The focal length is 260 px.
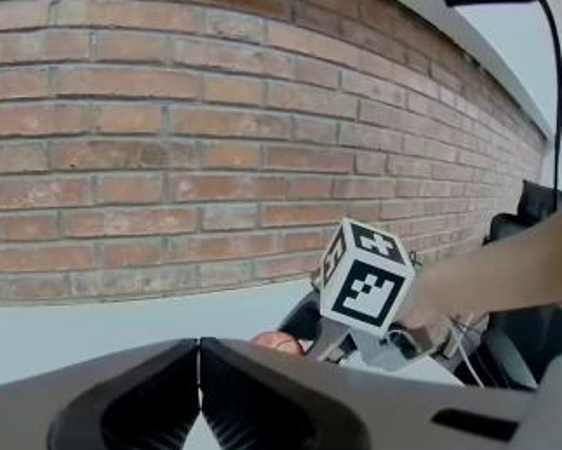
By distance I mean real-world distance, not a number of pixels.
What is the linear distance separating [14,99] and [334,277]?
0.492 metres

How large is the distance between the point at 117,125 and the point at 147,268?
0.260 meters

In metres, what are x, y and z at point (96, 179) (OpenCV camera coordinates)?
(-0.288, -0.074, 0.342)

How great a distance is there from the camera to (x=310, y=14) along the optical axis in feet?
1.504

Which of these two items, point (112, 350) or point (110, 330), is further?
point (110, 330)

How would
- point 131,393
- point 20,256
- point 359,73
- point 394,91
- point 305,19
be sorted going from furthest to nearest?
point 394,91, point 359,73, point 305,19, point 20,256, point 131,393

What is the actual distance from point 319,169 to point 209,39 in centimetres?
33.5

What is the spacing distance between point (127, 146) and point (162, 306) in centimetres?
29.9

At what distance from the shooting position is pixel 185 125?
1.301ft

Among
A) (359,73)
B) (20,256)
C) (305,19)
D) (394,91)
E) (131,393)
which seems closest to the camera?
(131,393)

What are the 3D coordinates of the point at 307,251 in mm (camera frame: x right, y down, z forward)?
(61, 60, 622)

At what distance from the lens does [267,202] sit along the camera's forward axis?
0.525 meters

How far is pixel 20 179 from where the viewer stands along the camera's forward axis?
27.1 cm

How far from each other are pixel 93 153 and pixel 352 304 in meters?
0.407

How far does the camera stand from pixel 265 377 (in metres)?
0.075

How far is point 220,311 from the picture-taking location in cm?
46.8

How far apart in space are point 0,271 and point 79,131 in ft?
0.959

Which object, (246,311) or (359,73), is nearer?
(246,311)

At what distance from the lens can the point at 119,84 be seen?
32.0 cm

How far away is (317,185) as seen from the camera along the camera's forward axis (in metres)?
0.580

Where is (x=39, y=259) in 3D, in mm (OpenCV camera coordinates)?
(-400, 64, 317)

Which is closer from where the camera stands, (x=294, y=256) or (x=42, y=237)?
(x=42, y=237)

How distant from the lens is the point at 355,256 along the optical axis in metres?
0.224
